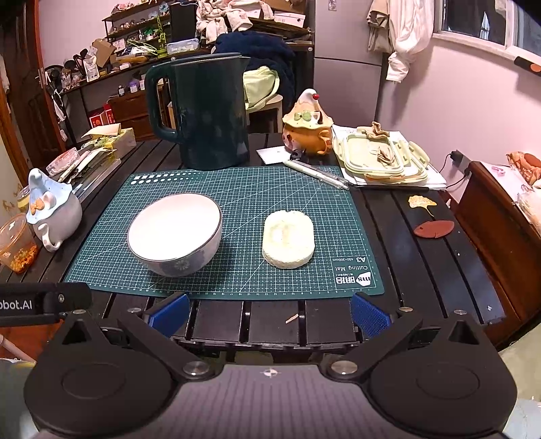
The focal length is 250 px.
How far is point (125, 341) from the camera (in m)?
0.074
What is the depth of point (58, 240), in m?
0.318
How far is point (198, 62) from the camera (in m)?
0.337
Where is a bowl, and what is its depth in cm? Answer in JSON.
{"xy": [175, 235], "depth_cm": 26.7}
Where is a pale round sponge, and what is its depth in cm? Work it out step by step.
Location: (288, 232)
Endpoints: (262, 239), (314, 239)
Apparent size = 314 - 262 = 52 px
Physical size ~ 6.5 cm
Depth = focal length * physical size / apparent size = 250 * 6.5 / 52 = 31.2 cm
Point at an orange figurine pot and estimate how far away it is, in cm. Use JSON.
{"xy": [307, 131], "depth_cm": 46.9}
